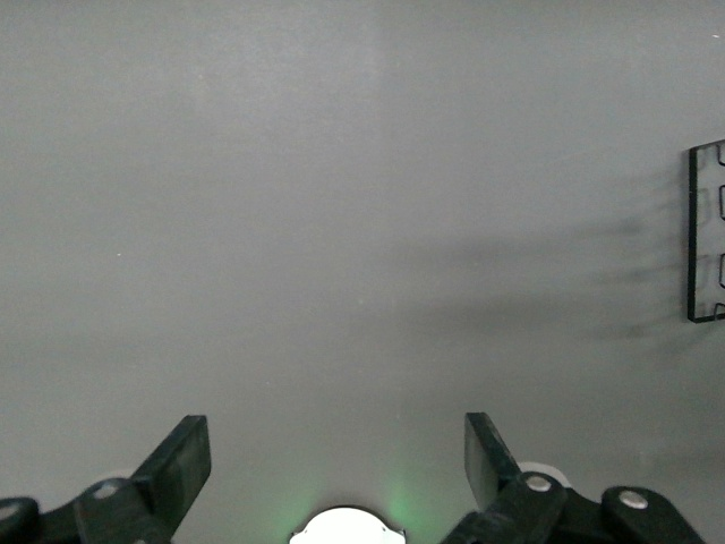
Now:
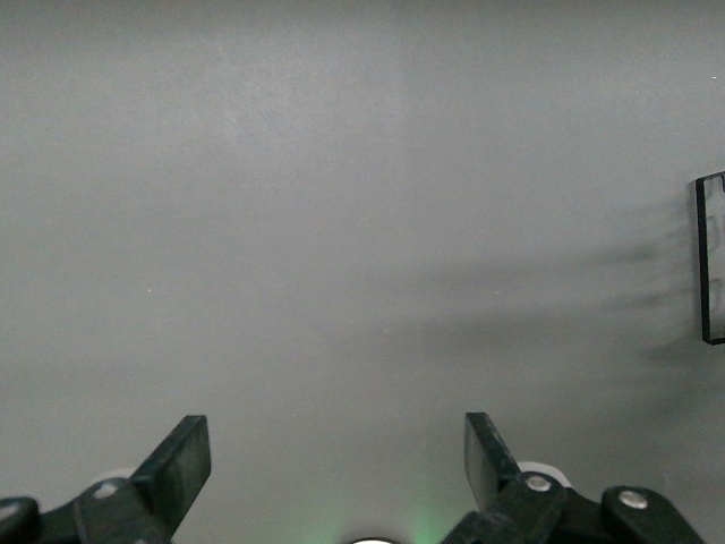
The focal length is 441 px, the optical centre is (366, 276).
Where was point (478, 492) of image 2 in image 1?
on the gripper
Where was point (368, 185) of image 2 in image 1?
[342, 148]
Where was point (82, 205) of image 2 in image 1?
[45, 165]
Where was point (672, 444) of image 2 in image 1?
[650, 422]
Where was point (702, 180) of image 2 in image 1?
[696, 150]
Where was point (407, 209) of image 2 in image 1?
[382, 174]
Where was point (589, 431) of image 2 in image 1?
[567, 407]
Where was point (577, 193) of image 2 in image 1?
[562, 160]
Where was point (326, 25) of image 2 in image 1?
out of view
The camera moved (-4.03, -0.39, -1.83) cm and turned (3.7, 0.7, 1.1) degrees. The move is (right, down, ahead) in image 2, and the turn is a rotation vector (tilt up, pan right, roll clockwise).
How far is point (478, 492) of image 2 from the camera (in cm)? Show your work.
Match in image 1: it moves with the camera, so can't triangulate
Depth ≈ 13.0 cm
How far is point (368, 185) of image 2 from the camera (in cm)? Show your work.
Match in image 1: (342, 148)
Lens distortion: small
With the camera's turn undone = (342, 148) rotated by (-3.7, -0.7, -1.1) degrees = (335, 179)
Shift in x = 335 - 368 = -33 px
Pixels from centre = 335 - 366 = -31 px
Depth = (focal length * move right - pixels from centre * move ahead) / shift = (441 * (-4.03) - (-31) * (-1.83)) / (-33) = (-1777.23 - 56.73) / (-33) = -1833.96 / (-33) = 55.6 cm
